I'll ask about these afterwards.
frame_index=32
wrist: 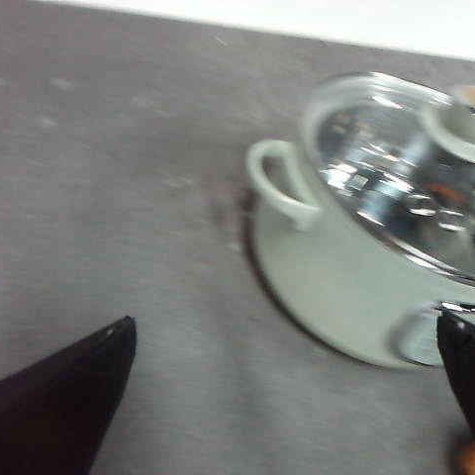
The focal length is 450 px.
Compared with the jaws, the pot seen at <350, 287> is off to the right.
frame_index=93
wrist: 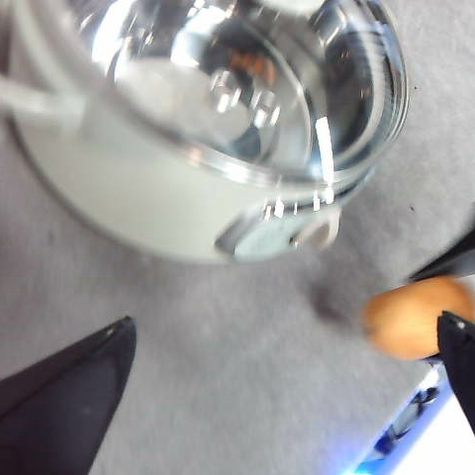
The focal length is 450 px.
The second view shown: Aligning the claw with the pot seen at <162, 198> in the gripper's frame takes 6.7 centimeters to the left and 0.7 centimeters up.
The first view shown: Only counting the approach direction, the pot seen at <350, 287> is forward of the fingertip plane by 16.1 centimeters.
